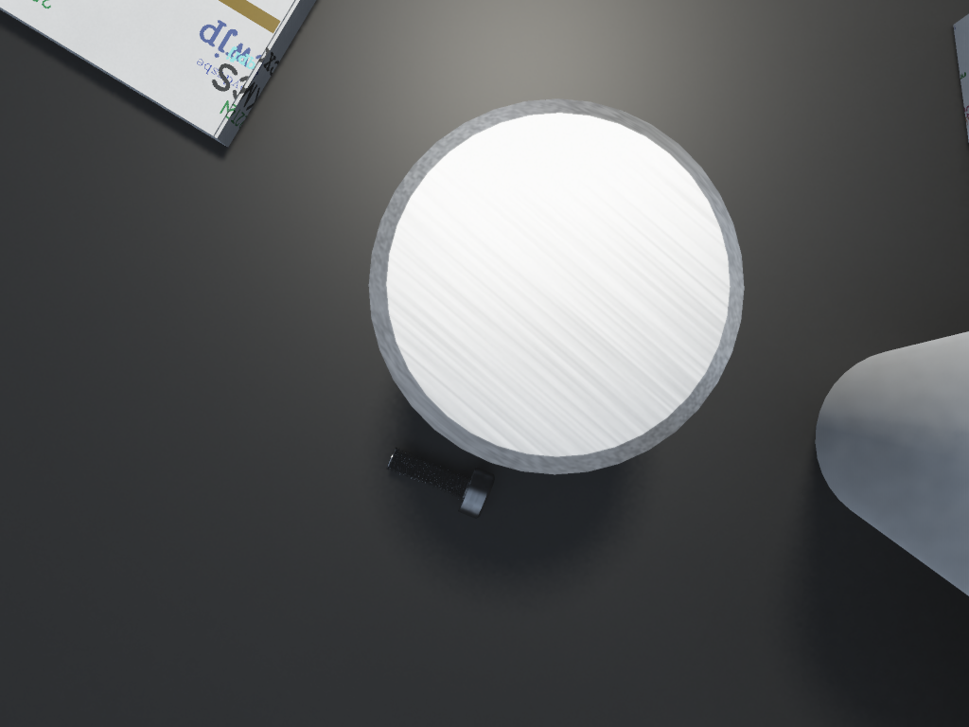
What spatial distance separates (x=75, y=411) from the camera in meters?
0.268

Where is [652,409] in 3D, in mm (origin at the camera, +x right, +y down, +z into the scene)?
(32, 9, 158)

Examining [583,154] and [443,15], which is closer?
[583,154]

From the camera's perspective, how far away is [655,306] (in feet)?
0.517

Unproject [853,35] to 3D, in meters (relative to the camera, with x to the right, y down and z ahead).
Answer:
(0.120, -0.107, 0.267)

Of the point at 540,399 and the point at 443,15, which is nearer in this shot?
the point at 540,399

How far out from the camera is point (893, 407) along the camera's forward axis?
0.687 feet

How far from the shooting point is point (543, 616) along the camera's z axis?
0.268 meters

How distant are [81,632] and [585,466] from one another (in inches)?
7.81

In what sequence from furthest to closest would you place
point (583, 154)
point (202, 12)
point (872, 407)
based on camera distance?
point (202, 12)
point (872, 407)
point (583, 154)

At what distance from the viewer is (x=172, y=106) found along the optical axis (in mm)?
255

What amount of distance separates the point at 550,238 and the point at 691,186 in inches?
1.14

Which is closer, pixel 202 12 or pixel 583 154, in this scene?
pixel 583 154

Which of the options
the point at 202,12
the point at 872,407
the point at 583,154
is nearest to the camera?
the point at 583,154

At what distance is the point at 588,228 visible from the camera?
0.516 feet

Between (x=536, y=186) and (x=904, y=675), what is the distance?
217mm

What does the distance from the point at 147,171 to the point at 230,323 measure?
0.056 meters

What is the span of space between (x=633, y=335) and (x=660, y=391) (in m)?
0.012

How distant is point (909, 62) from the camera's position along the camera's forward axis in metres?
0.267

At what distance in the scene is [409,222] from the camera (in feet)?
0.516

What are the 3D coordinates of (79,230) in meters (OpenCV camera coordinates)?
(-0.132, -0.043, 0.267)

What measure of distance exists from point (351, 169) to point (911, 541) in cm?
19.5

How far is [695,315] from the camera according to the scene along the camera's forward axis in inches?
6.20
